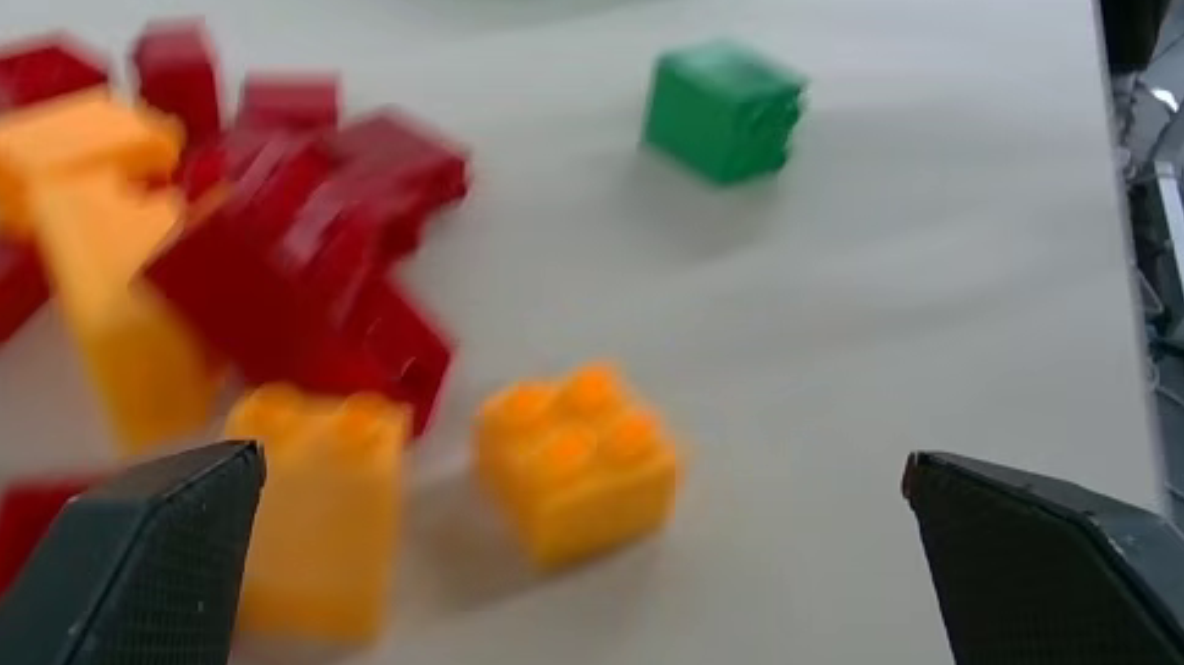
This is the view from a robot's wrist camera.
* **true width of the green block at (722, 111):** 1.9 in.
